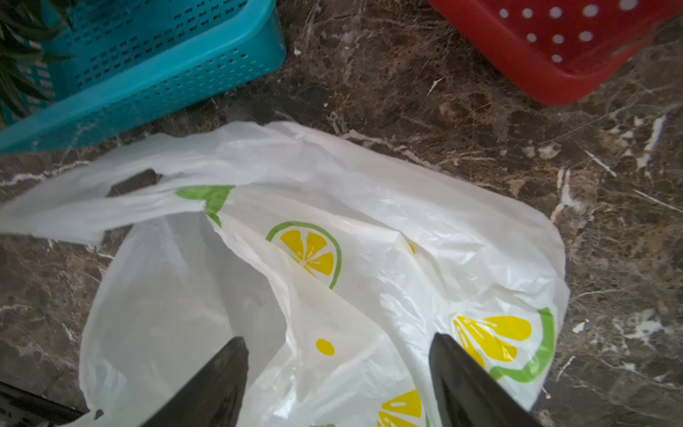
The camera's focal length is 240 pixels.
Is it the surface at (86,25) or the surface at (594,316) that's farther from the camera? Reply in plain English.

The surface at (86,25) sits farther back.

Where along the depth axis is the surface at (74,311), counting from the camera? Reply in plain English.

Depth: 0.328 metres.

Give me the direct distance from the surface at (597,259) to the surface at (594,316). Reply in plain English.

Best guess: 0.048 metres.

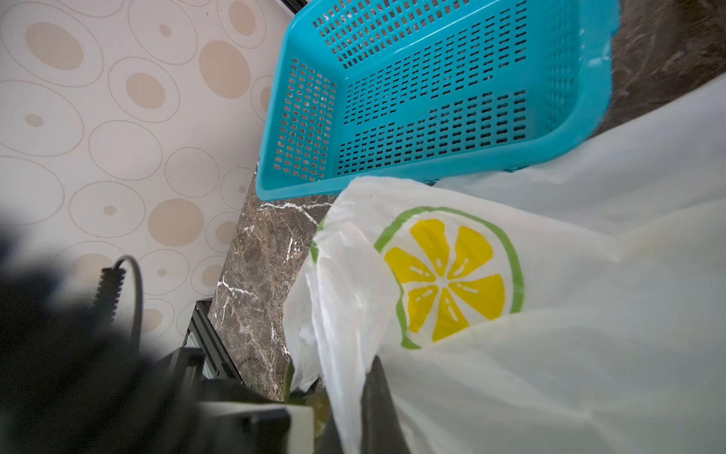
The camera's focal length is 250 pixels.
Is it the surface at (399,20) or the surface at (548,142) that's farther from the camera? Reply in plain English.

The surface at (399,20) sits farther back.

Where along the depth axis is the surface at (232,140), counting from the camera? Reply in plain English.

Depth: 0.606 metres.

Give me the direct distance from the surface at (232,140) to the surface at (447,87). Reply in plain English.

Best guess: 0.512 metres.

